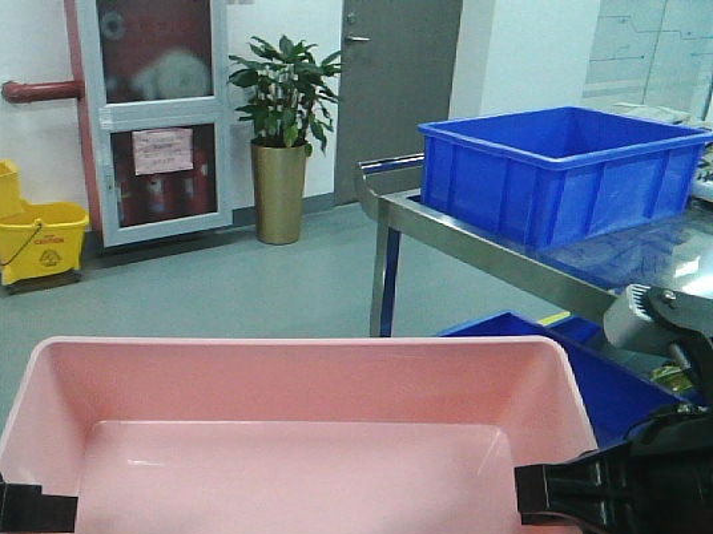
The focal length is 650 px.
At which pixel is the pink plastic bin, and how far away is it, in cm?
(221, 486), 44.8 cm
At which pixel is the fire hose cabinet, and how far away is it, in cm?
(161, 100), 311.7 cm
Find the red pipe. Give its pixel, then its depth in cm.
(15, 92), 301.8 cm
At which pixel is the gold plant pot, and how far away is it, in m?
(278, 172), 3.319 m
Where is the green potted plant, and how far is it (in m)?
(287, 110), 3.283 m
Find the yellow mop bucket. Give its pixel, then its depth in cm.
(33, 245), 305.4 cm
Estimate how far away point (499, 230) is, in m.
1.245
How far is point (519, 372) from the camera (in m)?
0.422
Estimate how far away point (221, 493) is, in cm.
44.5
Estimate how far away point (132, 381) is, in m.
0.435
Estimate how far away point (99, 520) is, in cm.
43.8
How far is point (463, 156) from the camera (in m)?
1.311
